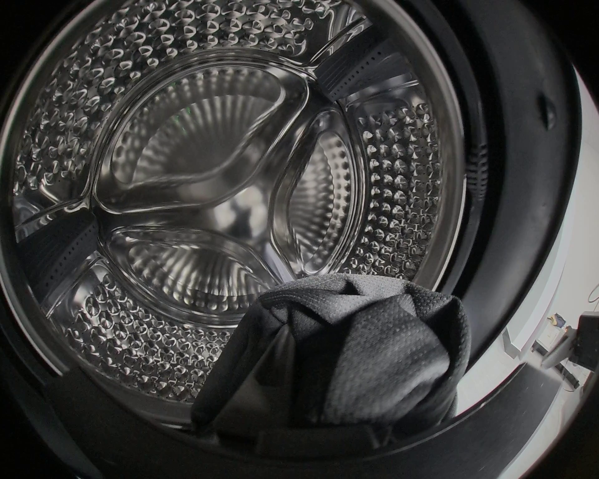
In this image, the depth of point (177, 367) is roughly 13.4 cm.
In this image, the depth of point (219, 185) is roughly 21.3 cm.
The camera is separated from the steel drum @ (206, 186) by 20.6 cm.
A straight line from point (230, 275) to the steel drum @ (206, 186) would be 16.0 cm long.
